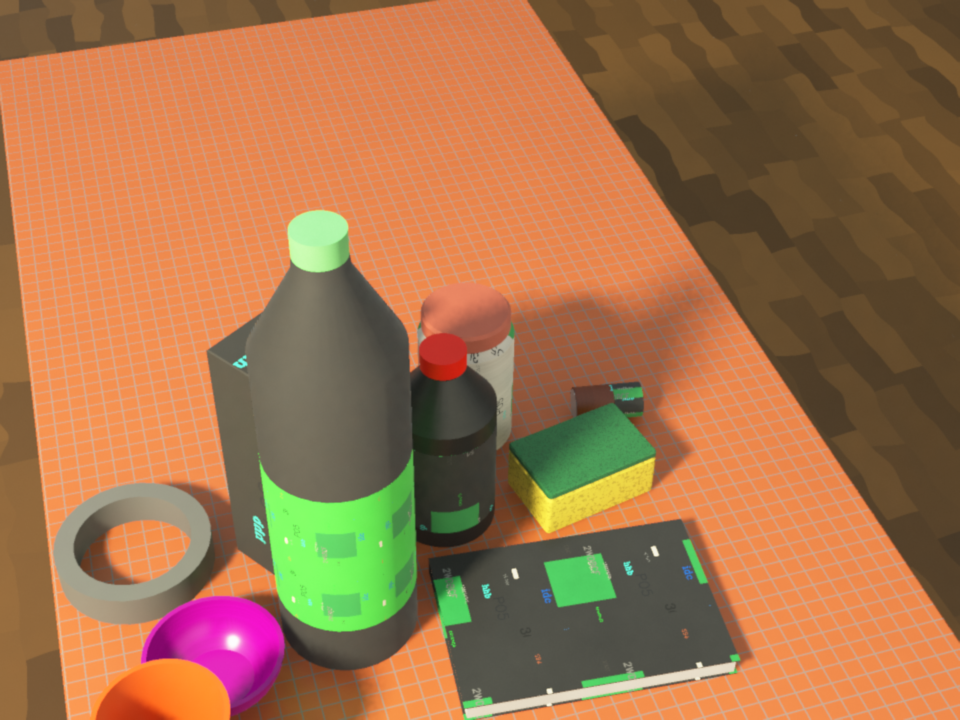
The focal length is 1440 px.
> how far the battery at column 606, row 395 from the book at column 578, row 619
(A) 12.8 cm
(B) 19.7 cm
(B)
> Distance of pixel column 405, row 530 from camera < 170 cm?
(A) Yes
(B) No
(A)
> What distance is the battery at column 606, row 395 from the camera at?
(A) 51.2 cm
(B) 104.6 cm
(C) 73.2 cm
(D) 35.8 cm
(B)
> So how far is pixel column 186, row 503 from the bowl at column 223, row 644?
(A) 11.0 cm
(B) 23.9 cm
(A)
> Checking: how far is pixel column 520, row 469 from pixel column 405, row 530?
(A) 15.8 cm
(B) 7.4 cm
(A)
